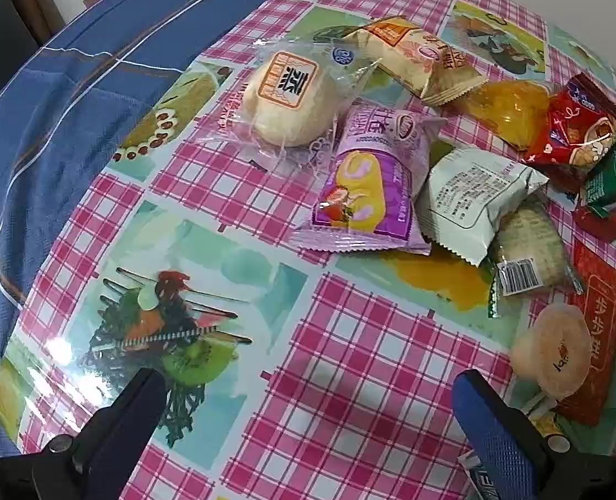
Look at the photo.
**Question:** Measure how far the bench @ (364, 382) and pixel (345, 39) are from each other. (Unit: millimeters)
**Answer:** 243

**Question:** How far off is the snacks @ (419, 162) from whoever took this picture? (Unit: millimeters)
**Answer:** 174

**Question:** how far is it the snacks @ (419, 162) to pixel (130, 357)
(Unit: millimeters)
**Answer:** 188

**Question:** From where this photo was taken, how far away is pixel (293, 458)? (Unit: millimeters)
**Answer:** 138

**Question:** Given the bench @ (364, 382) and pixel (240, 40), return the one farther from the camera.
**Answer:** pixel (240, 40)

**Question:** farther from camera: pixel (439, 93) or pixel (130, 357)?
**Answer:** pixel (439, 93)

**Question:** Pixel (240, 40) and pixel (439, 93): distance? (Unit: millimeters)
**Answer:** 172

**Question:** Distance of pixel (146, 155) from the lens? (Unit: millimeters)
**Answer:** 205

